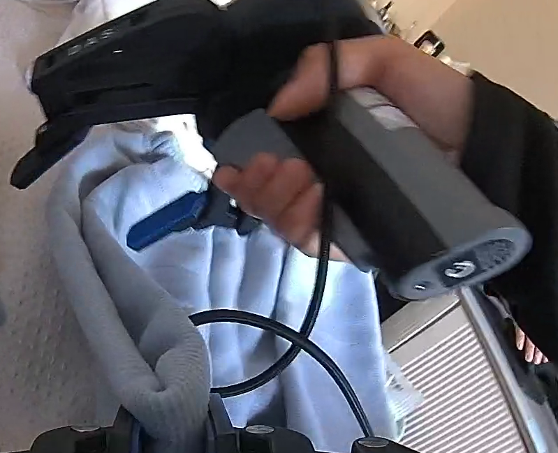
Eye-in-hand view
Straight-line distance, point (378, 34) to point (512, 76)? [inches] Just the number. 141.9
which is nearer, point (378, 34) or point (29, 313) point (378, 34)
How far does the camera sit from point (485, 3)? [inches] Just the number. 144.6
I need to know: is point (512, 76) nearer the camera than point (430, 253) is? Return a boolean. False
I'd like the distance from the camera to point (349, 320). [inches] Just the number. 17.4
Depth of point (15, 86) from the viewer? [inches] Just the number. 14.8
Q: distance between point (430, 253) and point (349, 320)? [inches] Just the number. 11.8
